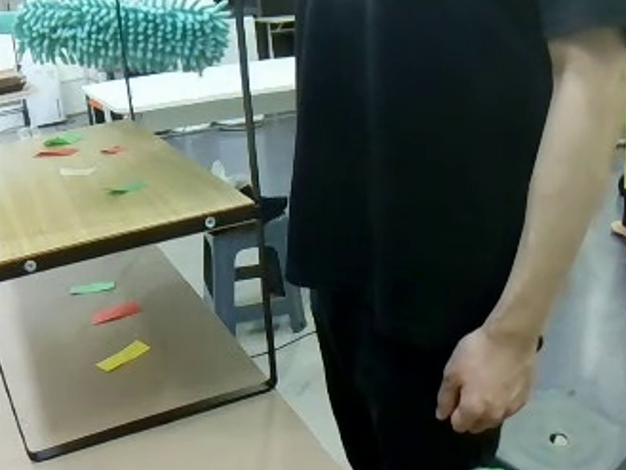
Question: From where this photo was taken, how far away is the stool near x=564, y=463?
A) 3.5 ft
B) 9.8 ft
C) 16.5 ft
D) 5.9 ft
Answer: A)

Question: What's the distance from my viewpoint to the spot at x=14, y=250?
A) 1.5 ft
B) 2.6 ft
C) 0.5 ft
D) 0.8 ft
Answer: A)

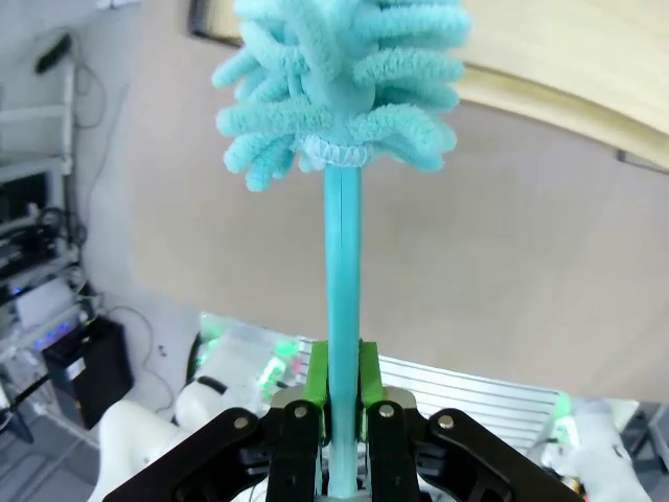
Question: From where this photo was taken, how far away is the duster near x=346, y=93?
A) 0.5 ft
B) 0.3 ft
Answer: B)

Question: What's the distance from my viewpoint to the spot at x=31, y=110?
A) 2.0 ft
B) 0.4 ft
C) 0.9 ft
D) 4.4 ft
Answer: D)

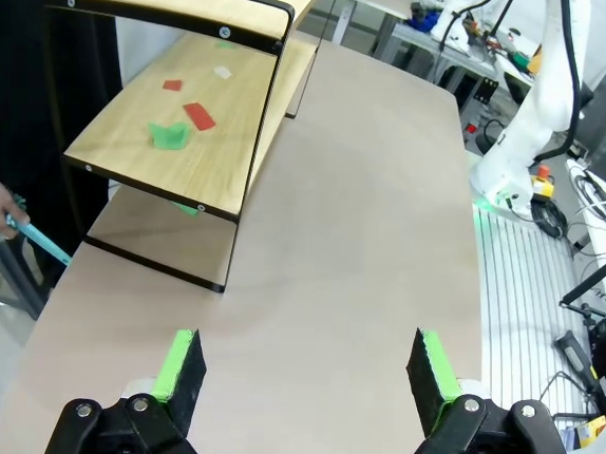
Question: From where this photo was taken, how far away is the shelf near x=214, y=128?
A) 0.7 ft
B) 1.4 ft
C) 0.3 ft
Answer: B)

Question: What's the distance from my viewpoint to the spot at x=168, y=386?
A) 0.3 ft
B) 0.2 ft
C) 0.7 ft
Answer: A)

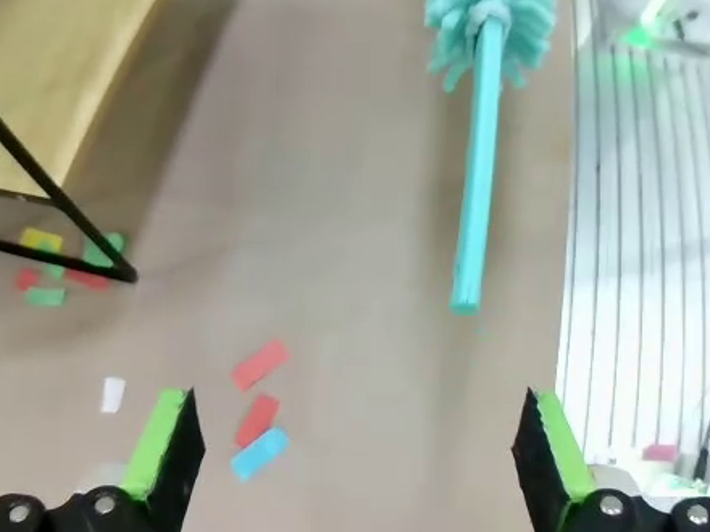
Question: From where this photo was taken, how far away is the spot at x=673, y=134?
A) 4.2 ft
B) 2.4 ft
C) 1.4 ft
Answer: B)

Question: What's the distance from my viewpoint to the spot at x=362, y=94?
A) 3.7 ft
B) 1.0 ft
C) 2.0 ft
D) 7.0 ft
Answer: C)

